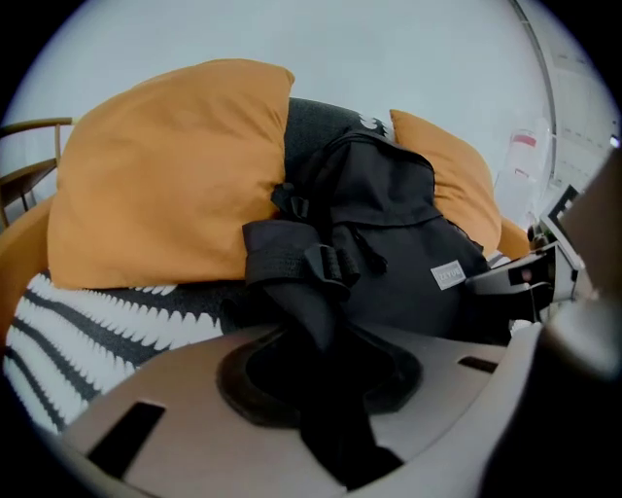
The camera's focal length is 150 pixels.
Q: From where this photo was taken, how far away is the spot at 359,259?
A: 5in.
Q: How far away from the viewer does the spot at 353,160 sit?
A: 6in.
Q: Please report the distance between the lens and the spot at 342,121.
A: 10in.
Q: camera distance: the spot at 414,266 less than the spot at 431,137?
A: Yes.
